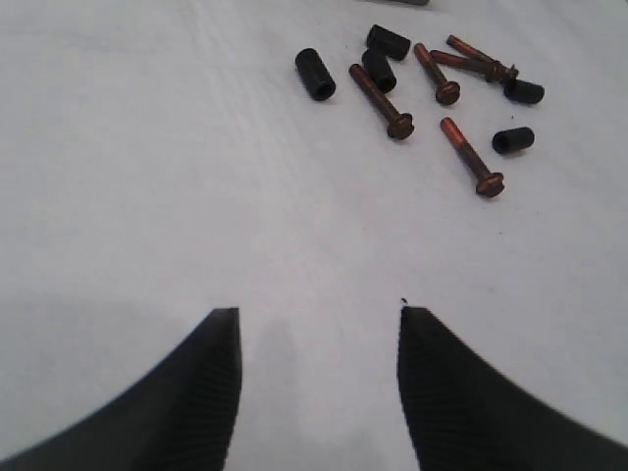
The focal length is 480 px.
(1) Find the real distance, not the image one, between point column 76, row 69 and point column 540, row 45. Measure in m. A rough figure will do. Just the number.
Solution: 0.49
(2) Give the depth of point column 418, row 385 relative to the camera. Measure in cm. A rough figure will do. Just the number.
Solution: 10
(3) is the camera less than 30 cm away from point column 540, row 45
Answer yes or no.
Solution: no
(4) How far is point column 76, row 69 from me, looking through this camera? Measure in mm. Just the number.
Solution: 254
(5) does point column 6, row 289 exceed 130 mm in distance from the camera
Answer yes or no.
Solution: yes
